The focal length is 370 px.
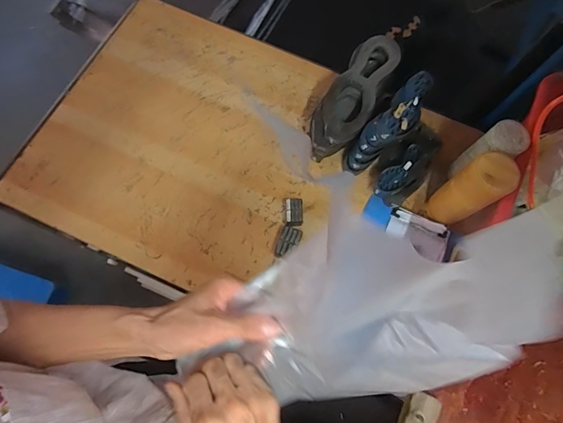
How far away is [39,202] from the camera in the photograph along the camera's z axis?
2.533ft

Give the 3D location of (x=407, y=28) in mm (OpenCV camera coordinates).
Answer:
(508, -735, 1499)

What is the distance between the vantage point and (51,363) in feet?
1.152

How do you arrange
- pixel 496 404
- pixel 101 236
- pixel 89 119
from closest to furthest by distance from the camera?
1. pixel 496 404
2. pixel 101 236
3. pixel 89 119

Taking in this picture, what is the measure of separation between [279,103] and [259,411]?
687 mm

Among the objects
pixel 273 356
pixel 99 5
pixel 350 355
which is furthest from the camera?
pixel 99 5

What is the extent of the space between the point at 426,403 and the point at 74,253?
1.419m

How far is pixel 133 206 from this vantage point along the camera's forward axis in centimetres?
78.0

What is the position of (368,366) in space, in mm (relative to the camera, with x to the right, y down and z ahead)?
(70, 124, 297)

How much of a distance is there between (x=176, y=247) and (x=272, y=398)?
0.471 m

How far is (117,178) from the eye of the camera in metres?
0.800

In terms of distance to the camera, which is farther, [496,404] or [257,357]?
[496,404]

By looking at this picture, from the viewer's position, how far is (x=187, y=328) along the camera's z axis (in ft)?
1.099

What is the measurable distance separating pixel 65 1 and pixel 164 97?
1.140m

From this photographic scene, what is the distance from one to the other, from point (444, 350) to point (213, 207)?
0.593 metres

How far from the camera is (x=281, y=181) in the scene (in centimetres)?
81.0

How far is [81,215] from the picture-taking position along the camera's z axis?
0.765 meters

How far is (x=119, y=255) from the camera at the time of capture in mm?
746

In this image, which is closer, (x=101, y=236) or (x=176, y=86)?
(x=101, y=236)

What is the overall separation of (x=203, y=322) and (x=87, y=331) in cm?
11.4

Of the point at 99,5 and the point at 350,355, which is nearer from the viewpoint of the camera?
the point at 350,355

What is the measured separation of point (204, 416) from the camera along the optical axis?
0.303 m

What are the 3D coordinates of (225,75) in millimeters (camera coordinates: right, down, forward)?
(-134, -325, 891)
